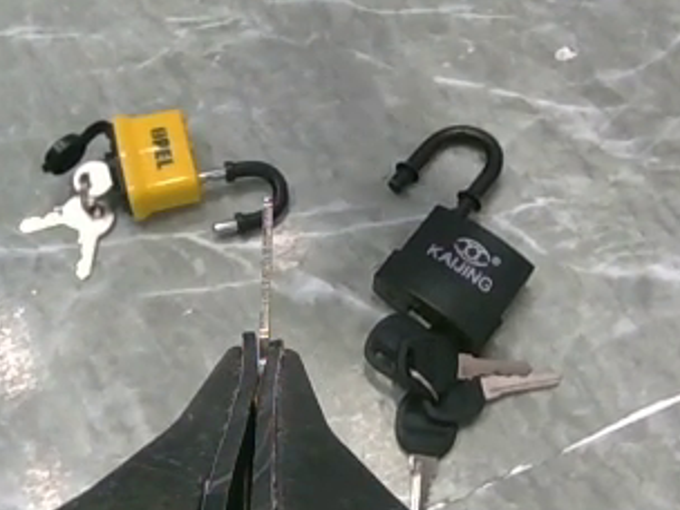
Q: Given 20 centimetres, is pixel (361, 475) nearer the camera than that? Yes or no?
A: Yes.
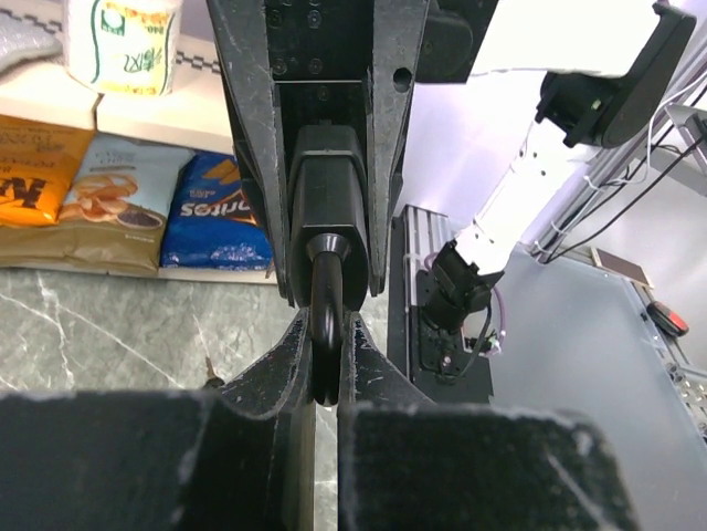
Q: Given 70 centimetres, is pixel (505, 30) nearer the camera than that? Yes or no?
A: Yes.
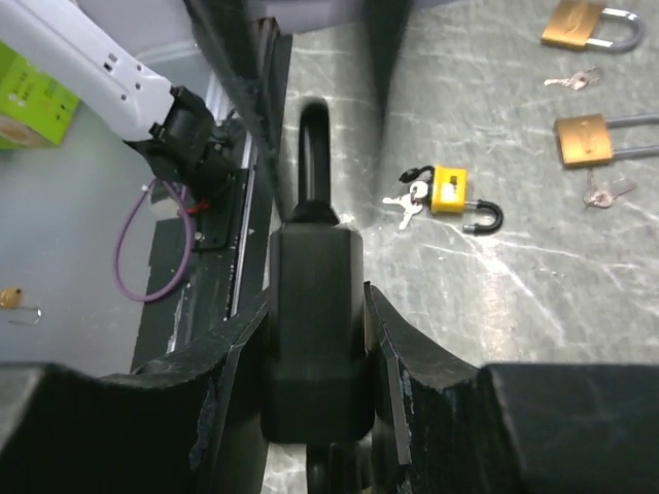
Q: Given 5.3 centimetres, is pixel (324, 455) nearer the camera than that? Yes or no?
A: No.
